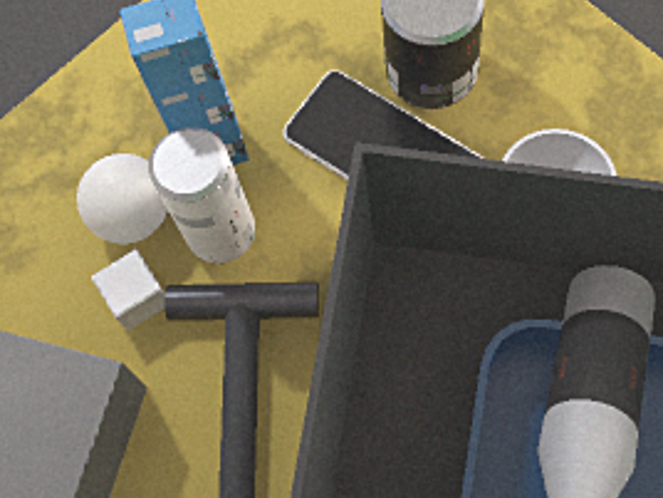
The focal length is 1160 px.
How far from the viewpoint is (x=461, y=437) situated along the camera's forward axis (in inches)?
32.21

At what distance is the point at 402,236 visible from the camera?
84.9 centimetres

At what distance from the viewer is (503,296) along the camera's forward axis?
0.85 metres

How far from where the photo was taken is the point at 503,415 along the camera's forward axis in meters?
0.82

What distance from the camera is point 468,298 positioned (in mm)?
851

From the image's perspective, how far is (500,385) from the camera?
82.5cm
